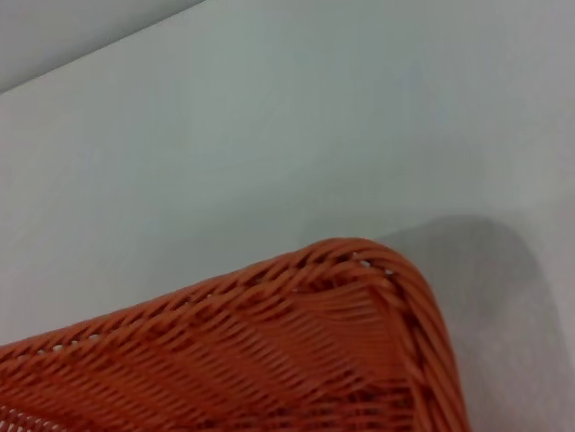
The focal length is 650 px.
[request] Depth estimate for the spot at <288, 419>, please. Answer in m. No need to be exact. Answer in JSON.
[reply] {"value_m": 0.31}
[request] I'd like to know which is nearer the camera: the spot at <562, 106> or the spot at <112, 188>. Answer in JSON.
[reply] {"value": "spot at <562, 106>"}
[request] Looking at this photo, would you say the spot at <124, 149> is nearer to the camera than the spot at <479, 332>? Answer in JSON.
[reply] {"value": false}
